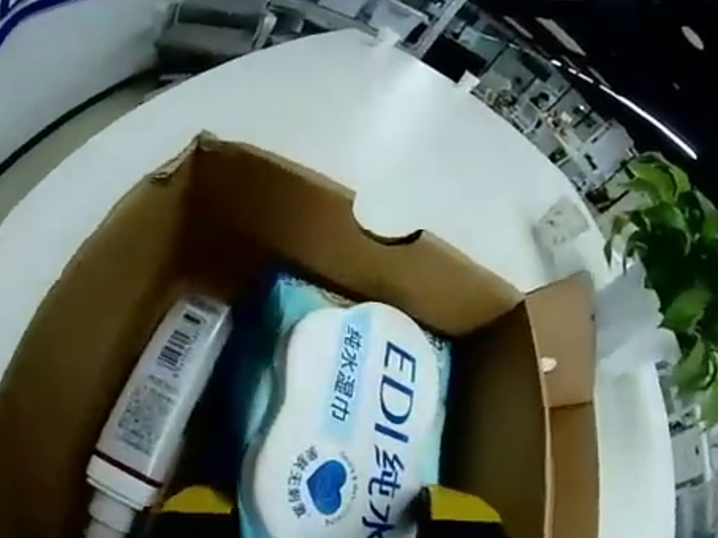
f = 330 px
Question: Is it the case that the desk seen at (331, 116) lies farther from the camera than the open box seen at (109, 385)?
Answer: yes

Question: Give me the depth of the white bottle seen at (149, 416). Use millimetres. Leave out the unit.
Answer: 91

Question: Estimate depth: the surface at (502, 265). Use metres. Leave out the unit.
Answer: 0.353

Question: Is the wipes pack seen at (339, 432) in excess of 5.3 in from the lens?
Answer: no

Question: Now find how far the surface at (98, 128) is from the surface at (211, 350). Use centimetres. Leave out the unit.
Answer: 174.0

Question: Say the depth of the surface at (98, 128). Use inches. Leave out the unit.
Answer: 45.6

